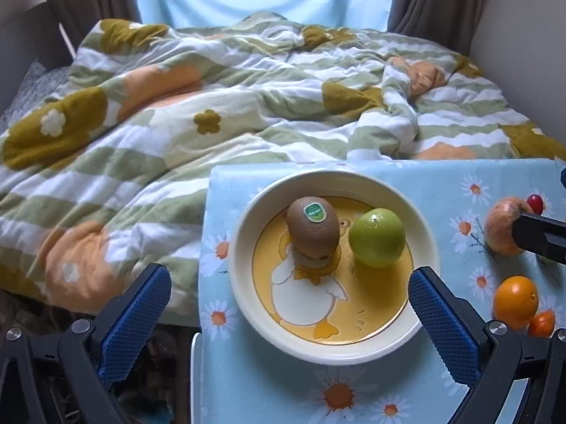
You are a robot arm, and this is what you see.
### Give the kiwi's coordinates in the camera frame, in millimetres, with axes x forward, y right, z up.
[259, 19, -30]

